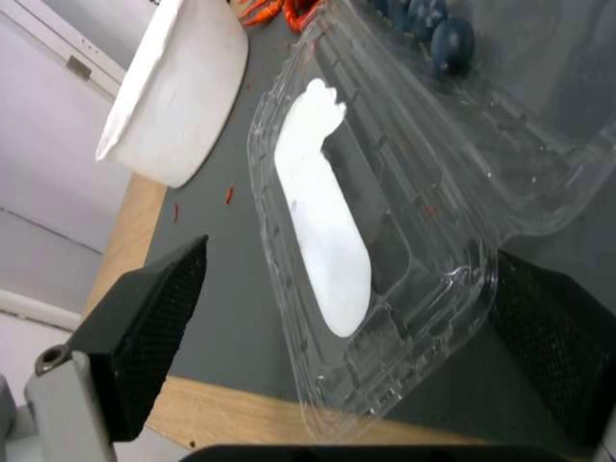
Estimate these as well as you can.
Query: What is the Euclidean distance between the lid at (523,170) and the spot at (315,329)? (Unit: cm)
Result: About 11.0 centimetres apart.
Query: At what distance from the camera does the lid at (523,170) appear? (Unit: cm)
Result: 11.9 centimetres from the camera.
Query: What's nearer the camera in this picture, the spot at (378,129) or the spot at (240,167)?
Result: I'd say the spot at (378,129).
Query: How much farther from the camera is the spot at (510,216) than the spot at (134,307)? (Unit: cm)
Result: 4.1 centimetres behind.
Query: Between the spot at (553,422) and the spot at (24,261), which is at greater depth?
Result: That's the spot at (24,261).
